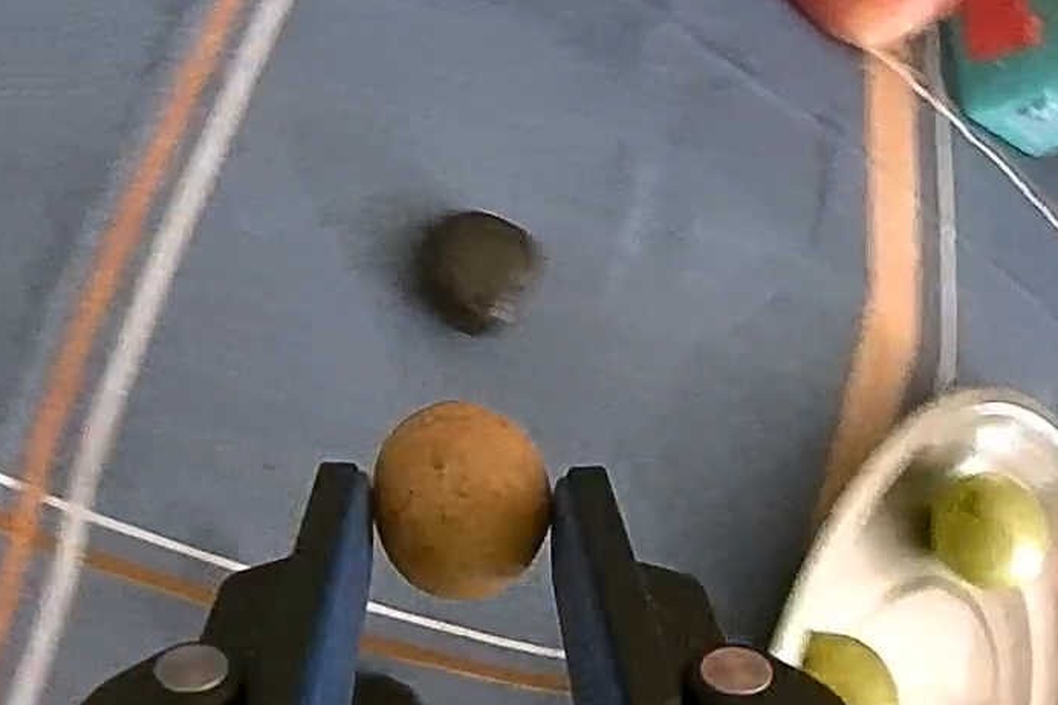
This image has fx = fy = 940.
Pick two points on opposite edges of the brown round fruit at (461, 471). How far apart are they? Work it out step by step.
Real size ≈ 2.6 cm
Endpoints: (461, 402), (461, 600)
Apparent size = 600 − 402 = 198 px
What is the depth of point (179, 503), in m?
0.17
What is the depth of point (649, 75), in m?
0.25
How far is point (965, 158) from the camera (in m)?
0.32
